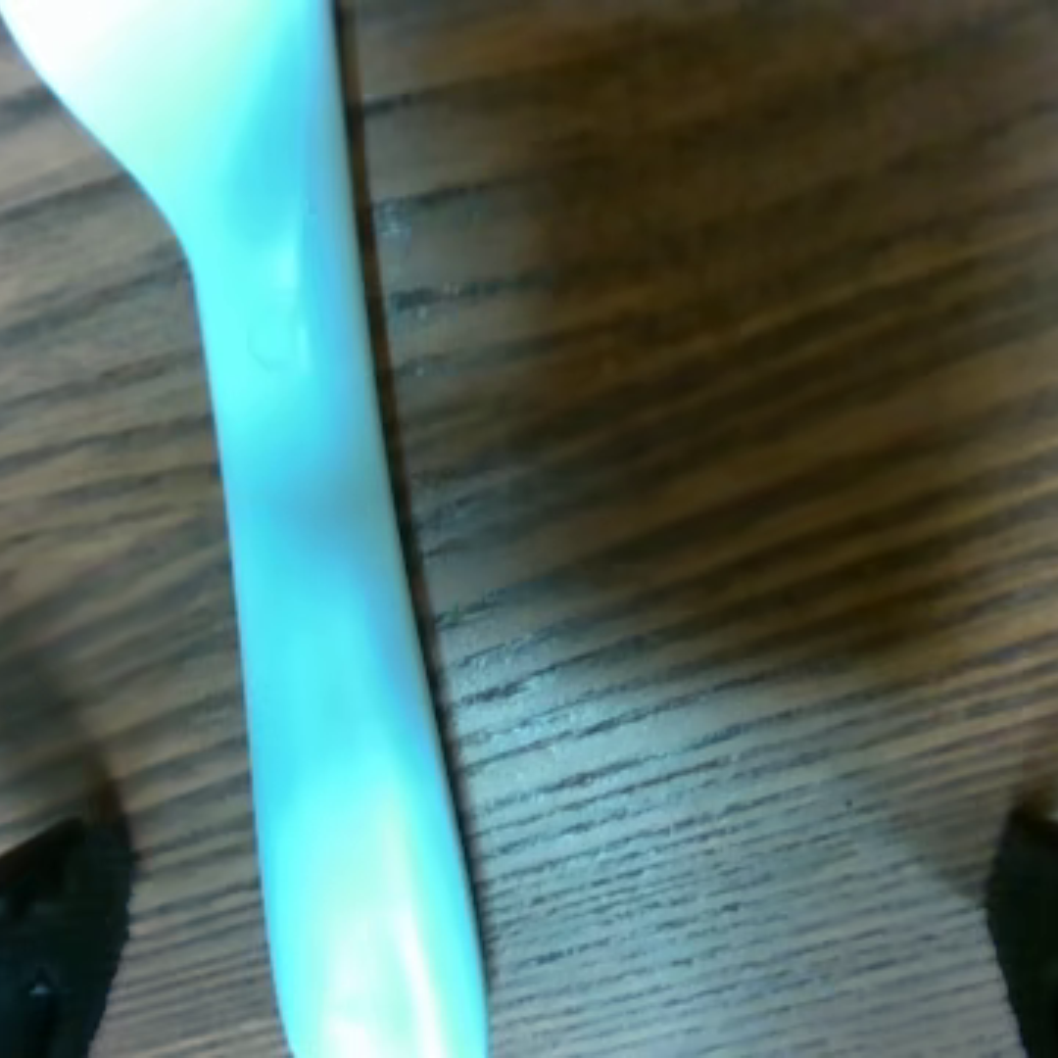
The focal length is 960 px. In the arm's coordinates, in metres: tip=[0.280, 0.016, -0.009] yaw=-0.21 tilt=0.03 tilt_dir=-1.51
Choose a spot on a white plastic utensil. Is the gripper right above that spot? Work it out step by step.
White plastic utensil: pixel (195, 77)
Where the gripper would land: (542, 861)
Error right in the image ≈ -0.023 m
Error up in the image ≈ 0.072 m
Image right, in the arm's axes = (cos(yaw), sin(yaw)) = (cos(-0.21), sin(-0.21)) = (0.978, -0.208)
Image up, in the arm's axes = (-sin(yaw), cos(yaw)) = (0.208, 0.978)
Move = error right × image right + error up × image up = -0.023 × (0.978, -0.208) + 0.072 × (0.208, 0.978) = (-0.008, 0.075) m
Target = tip + move = (0.280, 0.016) + (-0.008, 0.075) = (0.272, 0.091) m
Distance to move = √((-0.008)² + 0.075²) = 0.075 m
Lined up (within 0.02 m)? 0.075 ≥ 0.02, so no
